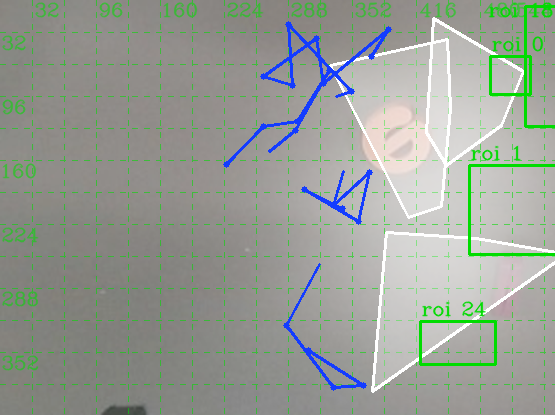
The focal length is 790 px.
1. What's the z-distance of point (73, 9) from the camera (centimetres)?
29.1 cm
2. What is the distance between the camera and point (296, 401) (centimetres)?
35.4 cm
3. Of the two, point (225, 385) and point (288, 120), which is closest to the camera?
point (288, 120)
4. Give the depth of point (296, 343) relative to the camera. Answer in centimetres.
34.1 cm
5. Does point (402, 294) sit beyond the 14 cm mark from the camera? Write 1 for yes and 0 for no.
1
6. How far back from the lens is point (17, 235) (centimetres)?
33.7 cm
